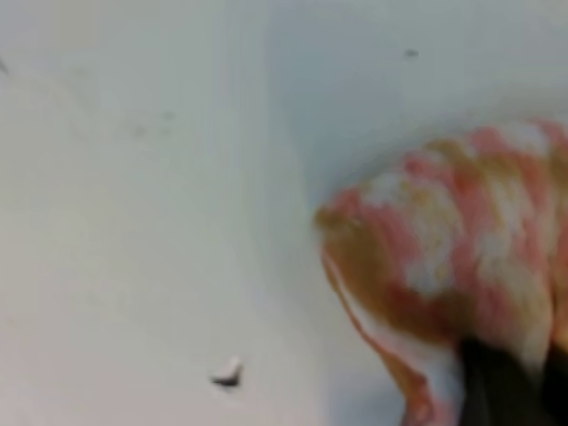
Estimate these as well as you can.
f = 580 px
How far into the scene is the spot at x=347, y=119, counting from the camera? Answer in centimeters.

13.0

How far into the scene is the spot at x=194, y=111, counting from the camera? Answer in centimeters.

12.2

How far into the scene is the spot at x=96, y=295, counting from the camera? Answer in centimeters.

12.1

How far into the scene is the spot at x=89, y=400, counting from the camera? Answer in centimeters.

12.2

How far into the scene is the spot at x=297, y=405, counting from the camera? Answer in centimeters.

13.4

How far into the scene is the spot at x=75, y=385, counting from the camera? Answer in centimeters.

12.1

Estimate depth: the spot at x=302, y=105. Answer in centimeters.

12.7

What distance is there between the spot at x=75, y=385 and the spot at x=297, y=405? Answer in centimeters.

5.0

